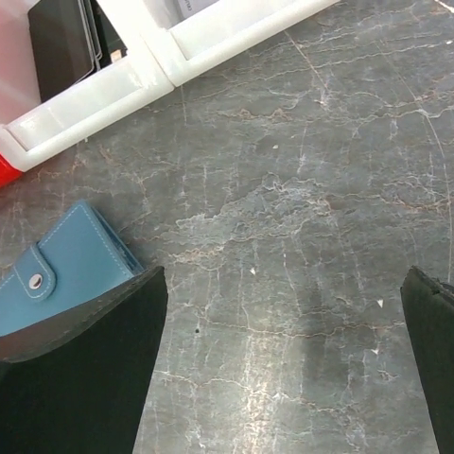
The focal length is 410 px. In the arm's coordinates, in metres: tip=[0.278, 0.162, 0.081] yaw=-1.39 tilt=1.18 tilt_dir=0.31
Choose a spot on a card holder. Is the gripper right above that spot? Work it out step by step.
Card holder: pixel (74, 265)
Going straight down, the gripper lands at: (325, 295)
Offset right in the picture ≈ -0.150 m
Offset up in the picture ≈ 0.020 m
Picture right, in the arm's axes = (cos(yaw), sin(yaw)) = (cos(-1.39), sin(-1.39)) = (0.180, -0.984)
Picture up, in the arm's axes = (-sin(yaw), cos(yaw)) = (0.984, 0.180)
Move = offset right * picture right + offset up * picture up = -0.150 * (0.180, -0.984) + 0.020 * (0.984, 0.180) = (-0.007, 0.151) m
Goal = tip + move = (0.278, 0.162) + (-0.007, 0.151) = (0.271, 0.313) m
Length of the move = sqrt((-0.007)^2 + 0.151^2) = 0.151 m
Lined up (within 0.02 m)? 0.151 >= 0.02, so no
